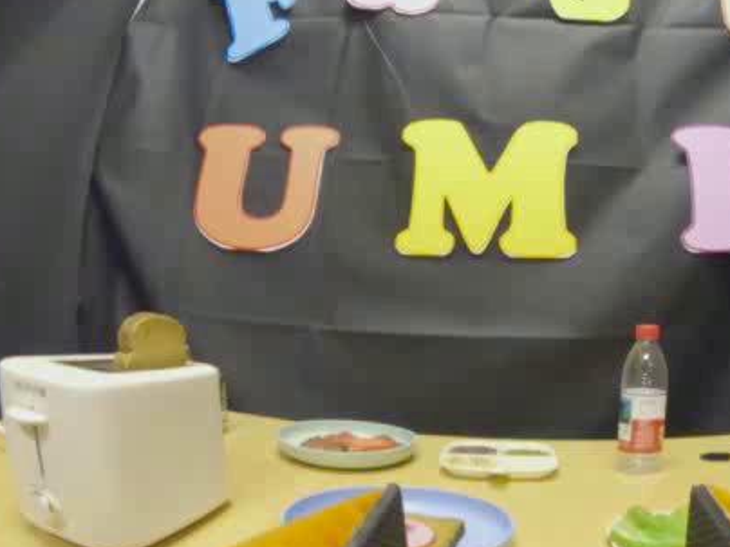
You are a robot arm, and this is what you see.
I want to know how far the point at (382, 250) is from the camera. around 115.2 centimeters
Depth of the point at (111, 396) from the viewer? around 39.8 centimeters
Identify whichever of the point at (438, 522) and the point at (205, 161) lies farther from the camera. the point at (205, 161)
For my depth test, please say which of the point at (420, 443) and the point at (271, 210) is the farther object. the point at (271, 210)
